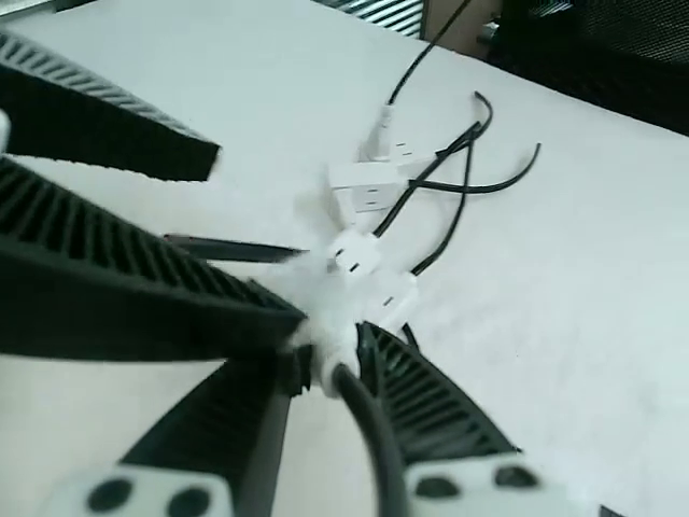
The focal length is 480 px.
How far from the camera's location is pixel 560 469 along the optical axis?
0.719 feet

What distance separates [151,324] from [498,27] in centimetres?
82.8

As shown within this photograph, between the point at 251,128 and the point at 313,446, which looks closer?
the point at 313,446

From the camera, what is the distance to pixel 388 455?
82 mm

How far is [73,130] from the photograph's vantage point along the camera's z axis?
117mm

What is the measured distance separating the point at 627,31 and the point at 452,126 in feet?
1.563

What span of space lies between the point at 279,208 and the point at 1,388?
180 mm

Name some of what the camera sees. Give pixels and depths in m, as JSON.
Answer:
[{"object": "white plug", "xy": [321, 315], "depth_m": 0.125}]

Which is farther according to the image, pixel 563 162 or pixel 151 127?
pixel 563 162

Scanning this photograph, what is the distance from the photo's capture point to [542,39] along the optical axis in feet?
2.497

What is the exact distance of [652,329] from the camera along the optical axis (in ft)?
0.890

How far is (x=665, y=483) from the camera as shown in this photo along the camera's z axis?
0.216m

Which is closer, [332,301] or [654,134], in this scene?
[332,301]

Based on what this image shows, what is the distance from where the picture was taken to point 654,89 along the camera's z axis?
660mm

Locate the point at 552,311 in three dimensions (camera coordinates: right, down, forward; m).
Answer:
(0.112, 0.030, 0.277)

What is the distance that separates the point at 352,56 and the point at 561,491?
461mm

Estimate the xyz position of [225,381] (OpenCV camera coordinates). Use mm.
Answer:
(-27, 26, 102)

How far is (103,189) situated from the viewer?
0.335 meters
